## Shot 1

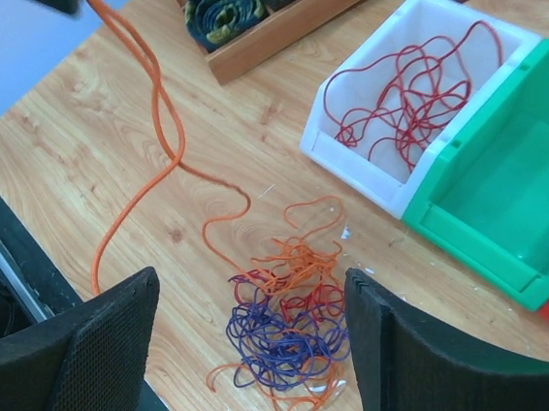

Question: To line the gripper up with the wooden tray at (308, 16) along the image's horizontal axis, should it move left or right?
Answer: Right.

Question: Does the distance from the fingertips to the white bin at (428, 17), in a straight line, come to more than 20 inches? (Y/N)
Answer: N.

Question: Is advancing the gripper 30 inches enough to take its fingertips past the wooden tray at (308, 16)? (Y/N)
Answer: Y.

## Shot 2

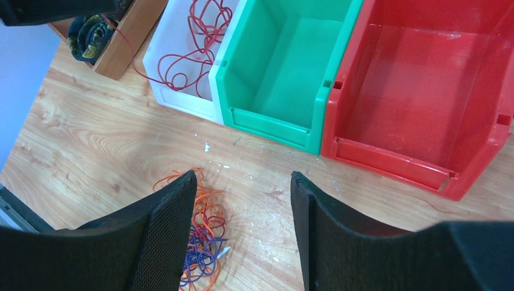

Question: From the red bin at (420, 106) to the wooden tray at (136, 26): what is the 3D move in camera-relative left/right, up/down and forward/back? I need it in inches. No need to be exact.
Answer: 14 inches to the left / 6 inches up / 7 inches forward.

